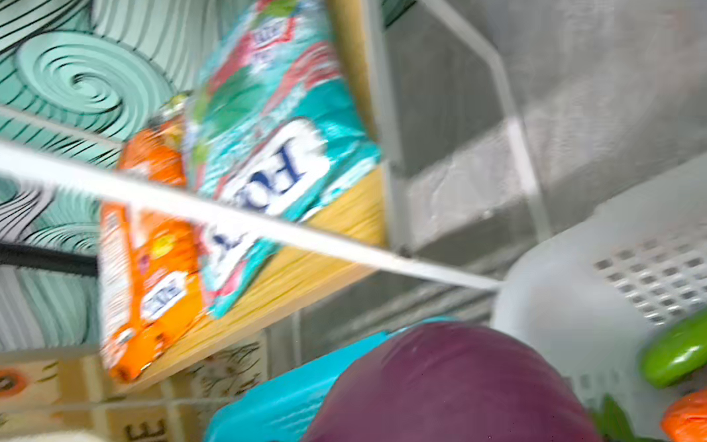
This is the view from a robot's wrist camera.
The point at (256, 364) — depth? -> 518 millimetres, roughly.
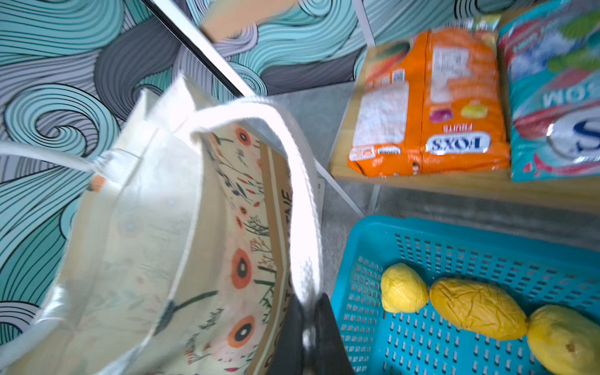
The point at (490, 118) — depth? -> 166 millimetres, roughly.
